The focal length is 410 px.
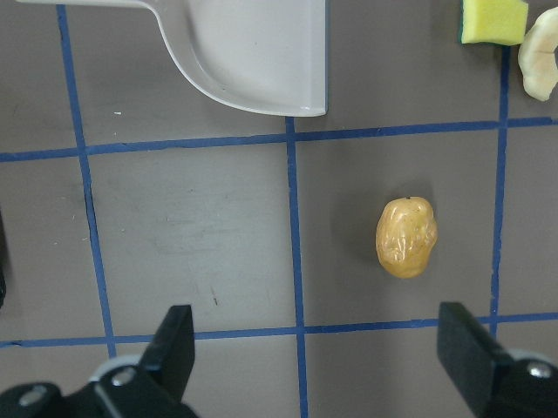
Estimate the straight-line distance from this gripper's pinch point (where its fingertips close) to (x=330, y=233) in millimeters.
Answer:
325

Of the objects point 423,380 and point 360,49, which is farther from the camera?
point 423,380

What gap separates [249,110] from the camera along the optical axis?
0.42 metres

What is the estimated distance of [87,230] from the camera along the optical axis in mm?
483

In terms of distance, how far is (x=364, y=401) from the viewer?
0.53m

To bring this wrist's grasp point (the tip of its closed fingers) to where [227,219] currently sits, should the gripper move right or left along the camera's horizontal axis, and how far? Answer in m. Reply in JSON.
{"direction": "left", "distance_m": 0.081}

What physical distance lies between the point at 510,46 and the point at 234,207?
0.35 meters

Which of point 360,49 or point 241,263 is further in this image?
point 241,263

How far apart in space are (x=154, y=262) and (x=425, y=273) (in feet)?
1.07

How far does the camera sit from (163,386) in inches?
4.14

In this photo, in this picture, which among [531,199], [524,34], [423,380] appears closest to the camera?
[524,34]

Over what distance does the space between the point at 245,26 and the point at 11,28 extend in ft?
0.84

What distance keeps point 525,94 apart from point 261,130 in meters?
0.29

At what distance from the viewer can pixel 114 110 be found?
0.46m

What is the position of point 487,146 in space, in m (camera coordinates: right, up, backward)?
(0.228, 0.069, -0.460)

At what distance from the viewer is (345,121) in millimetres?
455

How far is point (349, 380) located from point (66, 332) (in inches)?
14.22

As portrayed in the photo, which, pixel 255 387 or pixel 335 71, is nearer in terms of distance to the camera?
pixel 335 71

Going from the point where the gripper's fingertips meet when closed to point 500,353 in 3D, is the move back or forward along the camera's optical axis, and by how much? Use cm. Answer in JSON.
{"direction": "back", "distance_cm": 5.0}

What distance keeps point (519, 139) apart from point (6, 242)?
2.004 feet

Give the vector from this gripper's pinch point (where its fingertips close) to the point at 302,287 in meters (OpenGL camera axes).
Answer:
(0.009, -0.059, -0.336)

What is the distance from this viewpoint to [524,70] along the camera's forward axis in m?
0.43

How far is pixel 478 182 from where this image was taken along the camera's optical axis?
46.8 cm

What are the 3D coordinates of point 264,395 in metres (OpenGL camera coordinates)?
(-0.028, -0.242, -0.524)

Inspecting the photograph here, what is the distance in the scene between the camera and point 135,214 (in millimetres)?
479

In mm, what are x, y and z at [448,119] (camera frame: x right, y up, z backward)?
(181, 98, -454)

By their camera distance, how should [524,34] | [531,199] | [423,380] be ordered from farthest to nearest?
[423,380] → [531,199] → [524,34]
